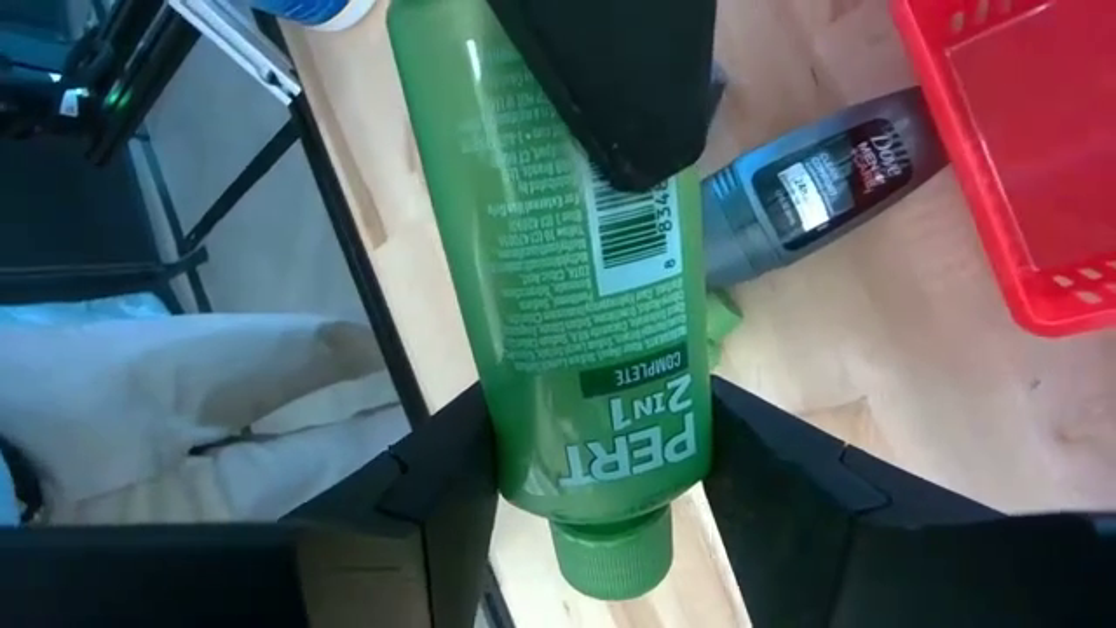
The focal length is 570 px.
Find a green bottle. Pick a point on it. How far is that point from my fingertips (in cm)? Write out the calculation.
Where the fingertips would meet: at (610, 410), depth ~ 10.9 cm
Green bottle: at (576, 253), depth ~ 7.4 cm
Ahead = object depth - fingertip depth = 7.4 - 10.9 = -3.5 cm
Right of the fingertips ~ -0.8 cm
Down from the fingertips ~ -2.6 cm
Distance = sqrt(ahead**2 + right**2 + down**2) = sqrt((-3.5)**2 + (-0.8)**2 + (-2.6)**2) = 4.4 cm
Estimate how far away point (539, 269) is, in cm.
7.4
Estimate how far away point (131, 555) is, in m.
0.04
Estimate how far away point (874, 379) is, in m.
0.23
